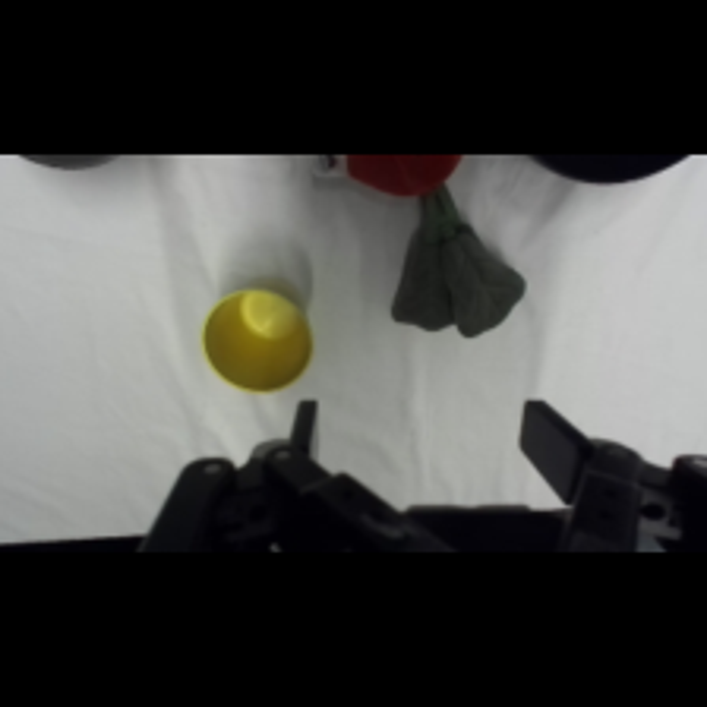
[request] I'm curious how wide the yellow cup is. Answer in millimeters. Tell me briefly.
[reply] 87 mm or so.
